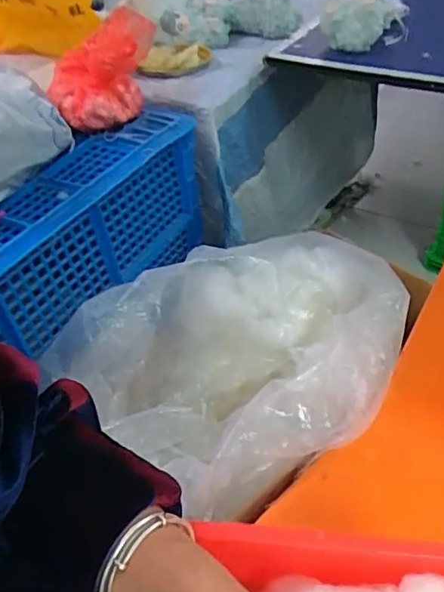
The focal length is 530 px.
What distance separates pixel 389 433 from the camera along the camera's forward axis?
597mm

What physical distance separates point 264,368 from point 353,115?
79.0cm

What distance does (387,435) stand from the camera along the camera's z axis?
1.960 feet

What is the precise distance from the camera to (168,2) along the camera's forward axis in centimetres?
83.5

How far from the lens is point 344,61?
0.79 meters

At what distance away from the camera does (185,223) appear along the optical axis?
84.3cm

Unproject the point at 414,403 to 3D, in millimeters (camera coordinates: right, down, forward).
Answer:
(219, 122, 593)

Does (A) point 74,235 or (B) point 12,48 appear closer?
(A) point 74,235

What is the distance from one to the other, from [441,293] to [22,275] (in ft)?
1.49

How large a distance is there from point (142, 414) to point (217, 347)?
0.18 meters

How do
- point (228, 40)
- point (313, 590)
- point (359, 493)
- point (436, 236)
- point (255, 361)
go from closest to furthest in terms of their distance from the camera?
point (313, 590) < point (359, 493) < point (255, 361) < point (228, 40) < point (436, 236)

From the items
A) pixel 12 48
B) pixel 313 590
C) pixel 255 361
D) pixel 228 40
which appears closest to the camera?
pixel 313 590

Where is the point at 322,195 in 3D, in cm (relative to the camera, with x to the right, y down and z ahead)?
(28.5, -28.6, 149.6)

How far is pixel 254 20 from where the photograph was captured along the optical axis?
910 millimetres

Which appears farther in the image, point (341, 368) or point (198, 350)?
point (198, 350)

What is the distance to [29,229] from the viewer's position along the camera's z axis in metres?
0.59

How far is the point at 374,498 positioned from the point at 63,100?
0.62 metres

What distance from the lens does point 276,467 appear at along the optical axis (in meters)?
0.60

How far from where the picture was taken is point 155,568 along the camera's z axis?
0.921 feet

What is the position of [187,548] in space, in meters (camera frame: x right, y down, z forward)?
(-0.019, 0.137, 0.284)

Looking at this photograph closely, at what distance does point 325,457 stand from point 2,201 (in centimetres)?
47.7

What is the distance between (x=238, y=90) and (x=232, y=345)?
373 millimetres

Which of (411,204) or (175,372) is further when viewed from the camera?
(411,204)
